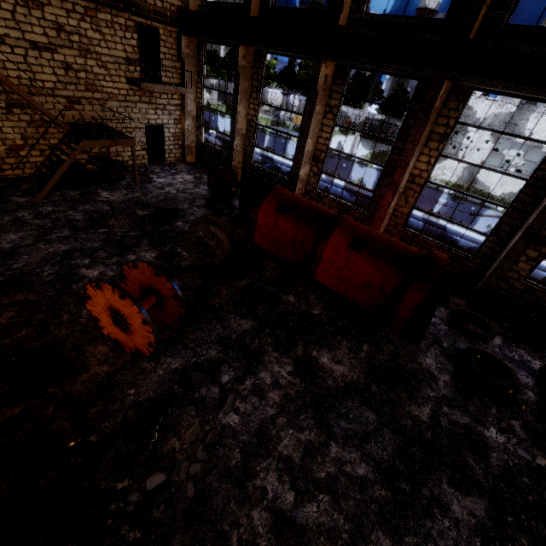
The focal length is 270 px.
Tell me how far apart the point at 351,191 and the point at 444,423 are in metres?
13.6

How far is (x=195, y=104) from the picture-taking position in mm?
16641

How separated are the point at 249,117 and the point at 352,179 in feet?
41.1

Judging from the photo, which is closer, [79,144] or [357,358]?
[357,358]

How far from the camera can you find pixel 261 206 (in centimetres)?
1029

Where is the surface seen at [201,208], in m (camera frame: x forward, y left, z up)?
(12.88, 3.36, 3.04)

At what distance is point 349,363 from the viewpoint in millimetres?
7215

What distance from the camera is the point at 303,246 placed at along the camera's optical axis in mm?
9602

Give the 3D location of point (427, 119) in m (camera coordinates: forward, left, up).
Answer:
(9.19, -5.21, 5.15)

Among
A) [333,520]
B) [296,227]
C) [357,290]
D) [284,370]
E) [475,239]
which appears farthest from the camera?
[475,239]

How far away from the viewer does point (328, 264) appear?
9180 millimetres

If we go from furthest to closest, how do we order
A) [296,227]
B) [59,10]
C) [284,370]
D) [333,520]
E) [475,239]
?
1. [475,239]
2. [59,10]
3. [296,227]
4. [284,370]
5. [333,520]

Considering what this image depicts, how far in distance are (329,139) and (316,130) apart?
0.70m

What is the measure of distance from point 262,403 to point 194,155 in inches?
678

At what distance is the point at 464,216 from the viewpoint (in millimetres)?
21125

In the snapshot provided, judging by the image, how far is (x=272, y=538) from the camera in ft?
13.7

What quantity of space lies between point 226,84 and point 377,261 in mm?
52657

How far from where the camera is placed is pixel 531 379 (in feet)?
26.0

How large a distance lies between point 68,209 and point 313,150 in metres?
10.7

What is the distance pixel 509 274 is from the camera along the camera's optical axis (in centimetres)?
995

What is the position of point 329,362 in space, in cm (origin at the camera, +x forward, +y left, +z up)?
(721, -150, -235)

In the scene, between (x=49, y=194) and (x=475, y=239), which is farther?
(x=475, y=239)
